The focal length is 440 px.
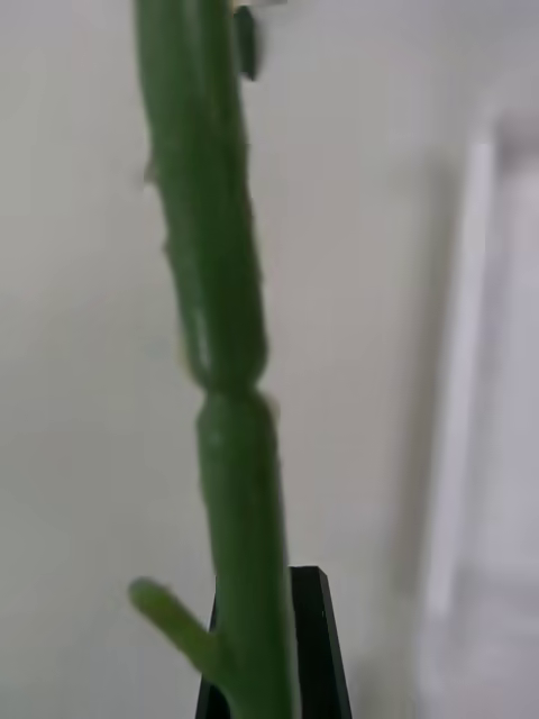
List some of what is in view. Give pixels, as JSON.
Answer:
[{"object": "thick green stem", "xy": [219, 282]}]

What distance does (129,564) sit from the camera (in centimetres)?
36.8

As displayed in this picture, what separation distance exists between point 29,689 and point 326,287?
0.450m

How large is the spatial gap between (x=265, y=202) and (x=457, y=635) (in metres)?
0.323

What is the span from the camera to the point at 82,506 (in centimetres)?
38.7

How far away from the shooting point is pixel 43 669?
0.399 metres

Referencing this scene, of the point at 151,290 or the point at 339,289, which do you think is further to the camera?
the point at 151,290

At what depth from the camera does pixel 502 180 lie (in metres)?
0.274

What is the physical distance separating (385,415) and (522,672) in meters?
0.168

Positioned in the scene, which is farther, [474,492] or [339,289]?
[339,289]

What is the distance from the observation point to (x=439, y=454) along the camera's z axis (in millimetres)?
284

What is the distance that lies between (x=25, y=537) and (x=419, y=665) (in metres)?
0.351

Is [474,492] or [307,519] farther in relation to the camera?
[307,519]

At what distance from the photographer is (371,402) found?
0.301 metres

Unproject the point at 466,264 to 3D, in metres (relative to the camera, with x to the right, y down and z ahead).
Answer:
(0.129, -0.062, 0.280)

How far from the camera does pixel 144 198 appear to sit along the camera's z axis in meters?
0.376

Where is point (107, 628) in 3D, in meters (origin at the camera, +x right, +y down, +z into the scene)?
(-0.134, 0.229, 0.374)

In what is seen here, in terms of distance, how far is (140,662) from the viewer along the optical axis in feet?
1.185
